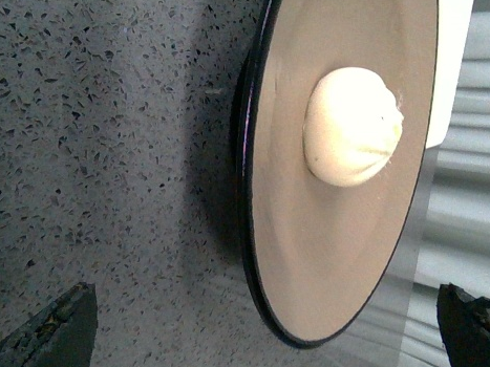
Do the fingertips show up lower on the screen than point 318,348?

no

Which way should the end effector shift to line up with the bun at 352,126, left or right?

right

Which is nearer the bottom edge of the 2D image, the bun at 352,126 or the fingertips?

the fingertips

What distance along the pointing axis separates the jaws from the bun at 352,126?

about 102 mm

